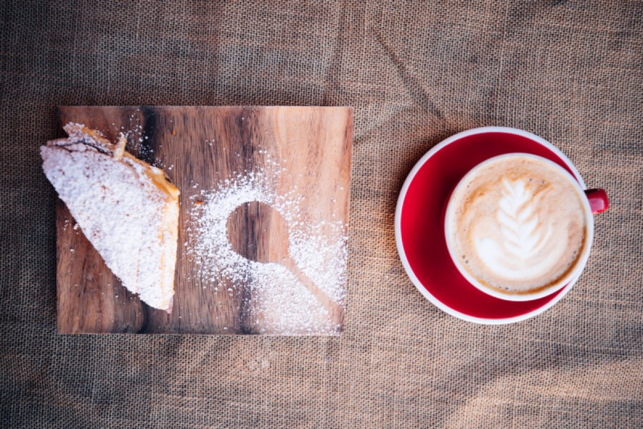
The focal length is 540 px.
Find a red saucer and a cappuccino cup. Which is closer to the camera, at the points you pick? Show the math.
Red saucer: pixel (430, 223), depth ≈ 40.5 cm
Cappuccino cup: pixel (518, 226), depth ≈ 36.3 cm
Depths: 36.3 < 40.5
Closer to the camera: cappuccino cup
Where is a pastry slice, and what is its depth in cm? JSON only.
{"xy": [119, 209], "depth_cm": 41.0}
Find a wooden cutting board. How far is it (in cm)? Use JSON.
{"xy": [249, 227], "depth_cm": 42.4}
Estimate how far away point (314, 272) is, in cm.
42.5
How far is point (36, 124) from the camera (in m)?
0.440
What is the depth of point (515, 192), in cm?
36.2
